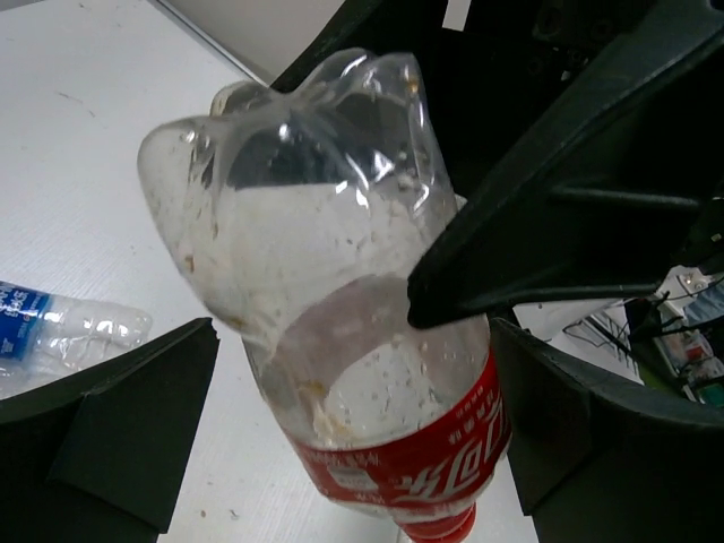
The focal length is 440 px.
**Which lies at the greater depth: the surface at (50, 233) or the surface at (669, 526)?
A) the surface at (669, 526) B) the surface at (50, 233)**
B

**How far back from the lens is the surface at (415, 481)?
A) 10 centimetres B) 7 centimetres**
A

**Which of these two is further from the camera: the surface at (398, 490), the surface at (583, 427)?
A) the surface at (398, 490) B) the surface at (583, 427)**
A

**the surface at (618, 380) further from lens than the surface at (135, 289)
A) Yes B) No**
B

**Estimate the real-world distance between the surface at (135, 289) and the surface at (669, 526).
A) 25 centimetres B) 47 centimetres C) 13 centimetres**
B

